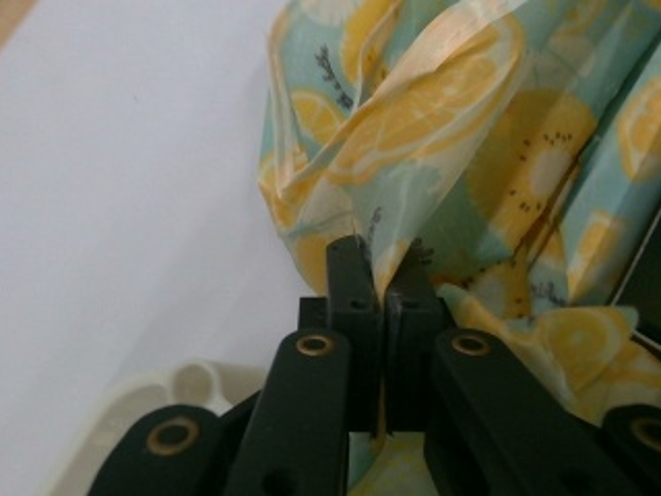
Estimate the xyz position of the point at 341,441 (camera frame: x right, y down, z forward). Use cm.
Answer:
(0.1, 2.3, 5.4)

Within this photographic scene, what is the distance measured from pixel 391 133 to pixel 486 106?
0.062 feet

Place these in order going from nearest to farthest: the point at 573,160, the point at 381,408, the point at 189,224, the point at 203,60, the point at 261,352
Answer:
the point at 381,408 → the point at 573,160 → the point at 261,352 → the point at 189,224 → the point at 203,60

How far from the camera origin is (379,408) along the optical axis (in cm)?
8.4

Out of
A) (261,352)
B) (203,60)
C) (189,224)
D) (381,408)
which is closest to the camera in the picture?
(381,408)

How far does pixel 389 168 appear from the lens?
0.093 m

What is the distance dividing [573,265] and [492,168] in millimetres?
28

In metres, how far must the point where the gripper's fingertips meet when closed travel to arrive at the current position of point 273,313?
0.057

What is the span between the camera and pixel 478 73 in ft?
0.276

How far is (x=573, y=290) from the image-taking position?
0.098 metres

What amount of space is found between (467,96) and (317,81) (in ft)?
0.215

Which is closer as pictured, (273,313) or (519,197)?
(519,197)

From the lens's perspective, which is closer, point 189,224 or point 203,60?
point 189,224

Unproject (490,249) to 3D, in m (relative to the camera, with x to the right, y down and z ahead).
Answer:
(0.038, 0.000, 0.107)

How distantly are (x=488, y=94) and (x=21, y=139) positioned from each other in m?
0.241

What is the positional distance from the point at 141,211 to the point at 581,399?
174 mm

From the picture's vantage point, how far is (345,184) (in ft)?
0.335

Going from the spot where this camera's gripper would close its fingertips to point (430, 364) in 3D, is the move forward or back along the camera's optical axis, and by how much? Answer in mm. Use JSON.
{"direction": "back", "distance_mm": 40}

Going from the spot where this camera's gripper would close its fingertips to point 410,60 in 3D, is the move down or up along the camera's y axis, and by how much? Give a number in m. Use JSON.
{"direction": "up", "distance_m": 0.046}

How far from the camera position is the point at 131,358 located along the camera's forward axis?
173mm

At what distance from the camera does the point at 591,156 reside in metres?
0.104

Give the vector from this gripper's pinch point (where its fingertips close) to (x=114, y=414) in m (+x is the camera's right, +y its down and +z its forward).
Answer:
(-0.063, 0.035, 0.000)

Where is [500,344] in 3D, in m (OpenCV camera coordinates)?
(0.027, 0.015, 0.072)

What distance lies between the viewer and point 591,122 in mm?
102

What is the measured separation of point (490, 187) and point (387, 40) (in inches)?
2.01

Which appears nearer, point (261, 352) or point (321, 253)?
point (321, 253)

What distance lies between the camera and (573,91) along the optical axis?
0.106m
